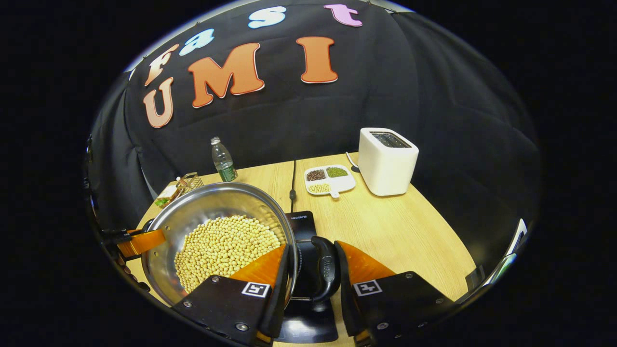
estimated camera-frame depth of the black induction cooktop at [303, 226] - 12.2 inches
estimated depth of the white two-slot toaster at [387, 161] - 13.6 inches
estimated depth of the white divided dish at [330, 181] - 19.6 inches
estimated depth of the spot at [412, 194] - 16.1 inches
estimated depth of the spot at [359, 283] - 2.7 inches
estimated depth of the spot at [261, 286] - 2.7 inches
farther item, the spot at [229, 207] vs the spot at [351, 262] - the spot at [229, 207]
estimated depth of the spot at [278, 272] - 3.7 inches
